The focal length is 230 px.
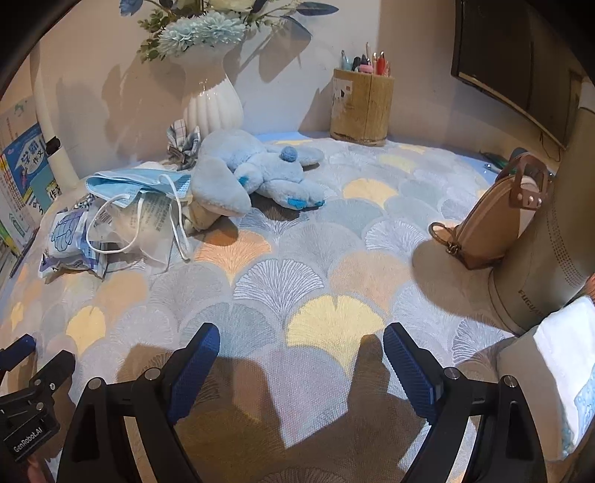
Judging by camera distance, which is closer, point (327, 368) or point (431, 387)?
point (431, 387)

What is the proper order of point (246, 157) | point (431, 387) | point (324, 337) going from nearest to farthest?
point (431, 387), point (324, 337), point (246, 157)

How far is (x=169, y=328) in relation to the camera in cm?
12.5

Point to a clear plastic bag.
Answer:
(149,223)

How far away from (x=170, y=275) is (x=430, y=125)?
507 millimetres

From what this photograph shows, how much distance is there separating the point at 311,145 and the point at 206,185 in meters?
0.195

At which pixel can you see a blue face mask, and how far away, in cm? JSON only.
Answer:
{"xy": [134, 182], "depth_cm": 13.9}

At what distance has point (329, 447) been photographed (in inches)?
3.36

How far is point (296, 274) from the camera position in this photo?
6.04 inches

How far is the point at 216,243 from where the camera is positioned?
6.74 inches

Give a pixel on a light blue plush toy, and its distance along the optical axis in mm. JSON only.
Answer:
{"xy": [253, 171], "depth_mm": 168}

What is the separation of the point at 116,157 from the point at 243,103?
281 millimetres

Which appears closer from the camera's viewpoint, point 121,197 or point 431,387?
point 431,387

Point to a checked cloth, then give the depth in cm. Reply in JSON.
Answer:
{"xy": [184, 139], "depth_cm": 24.5}

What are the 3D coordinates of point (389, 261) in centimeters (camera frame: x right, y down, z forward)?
(6.5, -0.1, 15.9)

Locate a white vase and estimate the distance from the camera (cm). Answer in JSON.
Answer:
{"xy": [214, 104], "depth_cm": 22.4}

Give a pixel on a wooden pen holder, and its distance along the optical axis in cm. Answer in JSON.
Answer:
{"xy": [363, 108], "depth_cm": 25.7}

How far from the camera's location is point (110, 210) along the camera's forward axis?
128mm

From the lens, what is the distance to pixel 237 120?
0.854 ft

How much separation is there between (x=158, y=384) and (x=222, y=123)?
0.293 metres

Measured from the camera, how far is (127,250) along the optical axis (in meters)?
0.140

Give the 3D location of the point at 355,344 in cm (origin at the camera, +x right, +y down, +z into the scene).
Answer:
(3.2, 4.7, 12.2)

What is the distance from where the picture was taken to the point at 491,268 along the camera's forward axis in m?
0.149
